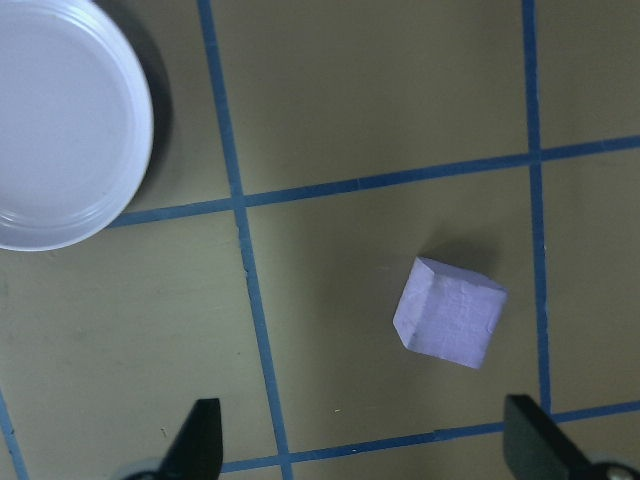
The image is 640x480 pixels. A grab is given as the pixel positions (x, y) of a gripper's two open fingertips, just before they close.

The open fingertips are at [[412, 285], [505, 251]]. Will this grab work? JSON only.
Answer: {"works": false, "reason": "finger_hits_object"}

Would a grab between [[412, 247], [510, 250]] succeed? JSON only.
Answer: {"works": false, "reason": "slips"}

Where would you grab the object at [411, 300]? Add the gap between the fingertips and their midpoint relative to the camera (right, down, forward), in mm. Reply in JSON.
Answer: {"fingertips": [[428, 357], [457, 250]], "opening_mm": 89, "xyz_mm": [91, 53, 360]}

